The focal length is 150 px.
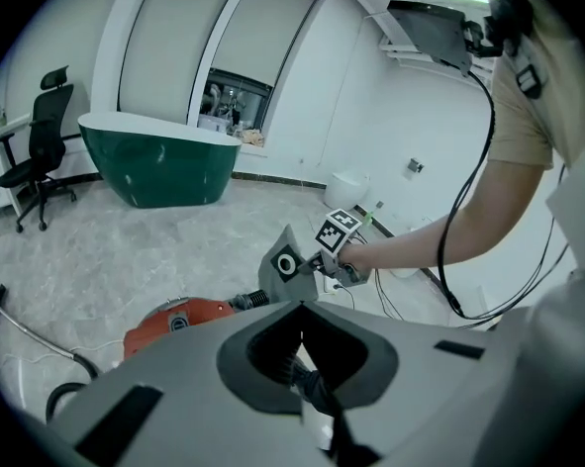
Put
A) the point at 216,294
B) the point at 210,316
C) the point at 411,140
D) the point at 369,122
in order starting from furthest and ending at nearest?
the point at 369,122 > the point at 411,140 > the point at 216,294 > the point at 210,316

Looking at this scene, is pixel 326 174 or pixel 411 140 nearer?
pixel 411 140

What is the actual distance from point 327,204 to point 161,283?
1953 millimetres

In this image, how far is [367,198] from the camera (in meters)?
2.164

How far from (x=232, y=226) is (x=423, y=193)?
88.17 inches

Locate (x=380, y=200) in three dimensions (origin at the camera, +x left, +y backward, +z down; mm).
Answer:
(-1316, -2010, -494)

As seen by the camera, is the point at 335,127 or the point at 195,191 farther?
the point at 335,127

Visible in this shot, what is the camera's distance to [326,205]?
80.42 inches

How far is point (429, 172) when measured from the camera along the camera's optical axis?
1417 millimetres

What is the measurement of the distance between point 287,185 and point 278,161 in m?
0.369

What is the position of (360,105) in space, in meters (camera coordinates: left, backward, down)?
(-1.009, -1.692, -1.923)

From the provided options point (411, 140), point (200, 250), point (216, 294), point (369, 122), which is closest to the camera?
point (216, 294)

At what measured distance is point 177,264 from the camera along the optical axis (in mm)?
717

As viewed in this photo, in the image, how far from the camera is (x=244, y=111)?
1413 mm

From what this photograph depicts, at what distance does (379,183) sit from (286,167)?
1.397 meters

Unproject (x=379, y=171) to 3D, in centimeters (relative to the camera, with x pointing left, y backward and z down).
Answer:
(-130.2, -194.8, -92.8)

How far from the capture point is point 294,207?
1672mm

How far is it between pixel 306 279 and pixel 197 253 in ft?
2.412

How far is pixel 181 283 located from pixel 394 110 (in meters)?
3.067

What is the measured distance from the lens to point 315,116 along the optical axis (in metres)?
1.609

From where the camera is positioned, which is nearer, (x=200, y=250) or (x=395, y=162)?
(x=200, y=250)

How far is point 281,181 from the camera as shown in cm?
206.3

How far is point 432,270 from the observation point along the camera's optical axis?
59.42 inches
